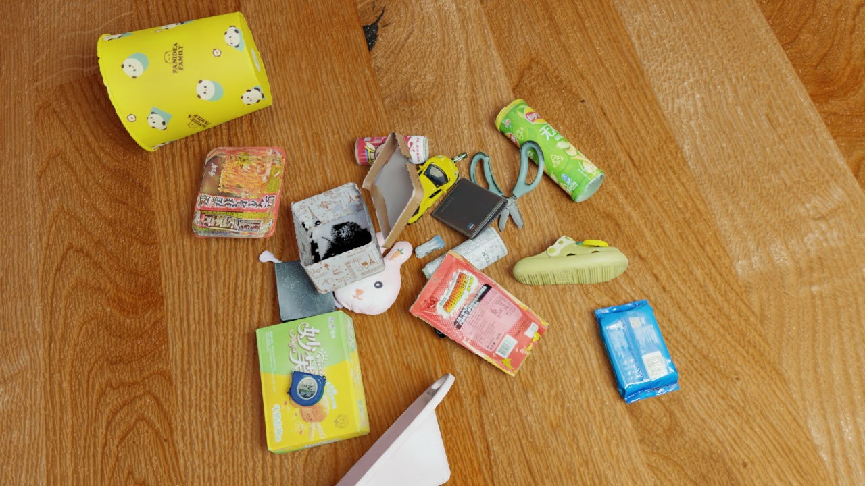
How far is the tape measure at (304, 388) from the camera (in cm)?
99.7
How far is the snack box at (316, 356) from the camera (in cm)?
104.9
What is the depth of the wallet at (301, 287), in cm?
110.9
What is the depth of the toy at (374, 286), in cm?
110.8
